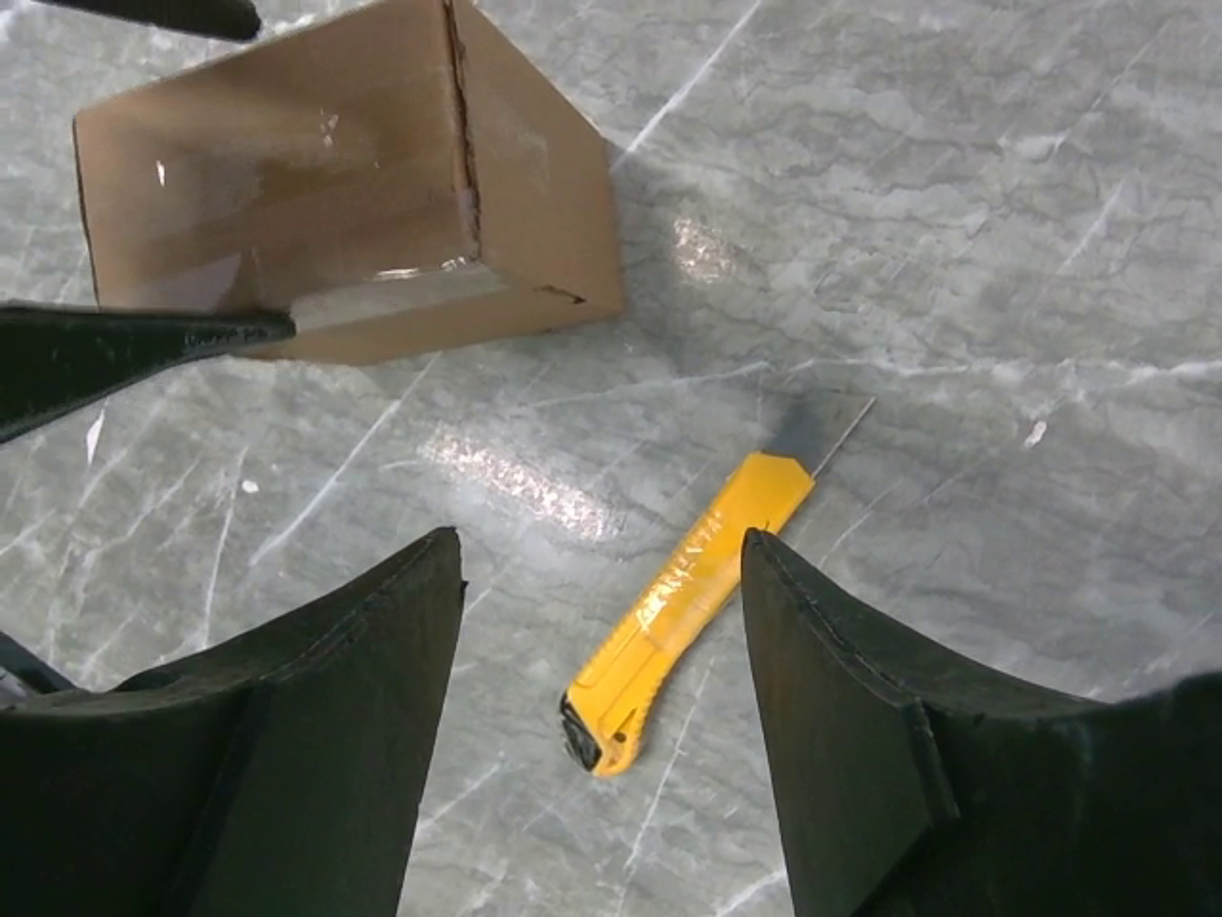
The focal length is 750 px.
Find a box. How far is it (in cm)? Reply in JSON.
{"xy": [375, 172], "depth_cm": 16.3}
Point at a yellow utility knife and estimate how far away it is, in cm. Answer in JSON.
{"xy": [604, 705], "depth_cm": 25.5}
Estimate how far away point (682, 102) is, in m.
0.245
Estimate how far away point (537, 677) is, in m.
0.277
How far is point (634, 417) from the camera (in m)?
0.258
